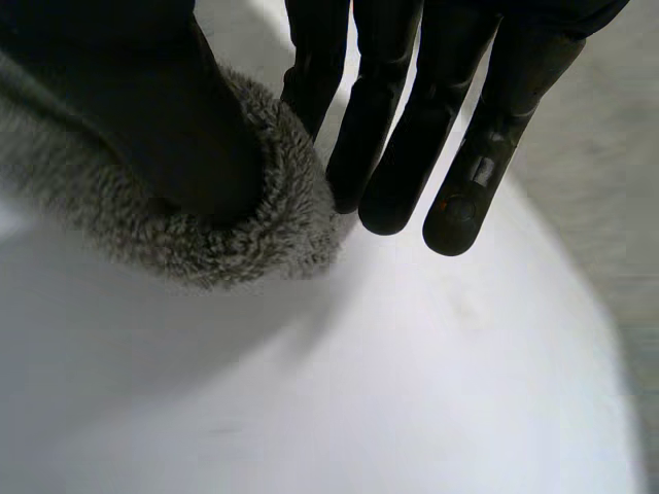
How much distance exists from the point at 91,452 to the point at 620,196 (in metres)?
0.643

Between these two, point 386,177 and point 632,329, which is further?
point 632,329

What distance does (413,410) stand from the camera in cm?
20.5

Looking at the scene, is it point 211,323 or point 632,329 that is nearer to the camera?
point 211,323

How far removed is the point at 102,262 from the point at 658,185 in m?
0.637

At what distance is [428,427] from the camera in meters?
0.206

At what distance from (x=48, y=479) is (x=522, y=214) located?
0.544 m

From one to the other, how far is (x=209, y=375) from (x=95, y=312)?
0.143 ft

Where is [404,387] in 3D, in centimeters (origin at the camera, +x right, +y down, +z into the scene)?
(4.0, 7.4, 20.8)

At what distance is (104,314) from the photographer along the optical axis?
0.131 meters

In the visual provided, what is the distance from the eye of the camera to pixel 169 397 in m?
0.131

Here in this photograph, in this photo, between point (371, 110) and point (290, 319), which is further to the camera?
point (290, 319)

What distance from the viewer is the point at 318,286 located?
20.2cm

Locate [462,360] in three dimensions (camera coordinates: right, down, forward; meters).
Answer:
(0.087, 0.074, 0.256)

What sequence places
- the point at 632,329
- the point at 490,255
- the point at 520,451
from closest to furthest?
1. the point at 520,451
2. the point at 490,255
3. the point at 632,329

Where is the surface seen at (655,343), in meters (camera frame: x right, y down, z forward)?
(0.472, 0.143, 0.576)

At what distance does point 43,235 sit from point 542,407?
0.322 meters

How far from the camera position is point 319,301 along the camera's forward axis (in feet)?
0.651

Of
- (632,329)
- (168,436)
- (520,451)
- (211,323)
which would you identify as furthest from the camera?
(632,329)

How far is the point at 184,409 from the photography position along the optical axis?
0.436ft

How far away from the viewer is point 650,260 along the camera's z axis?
54.7 centimetres

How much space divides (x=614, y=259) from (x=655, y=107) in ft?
0.673

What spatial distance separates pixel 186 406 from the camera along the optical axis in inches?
5.26
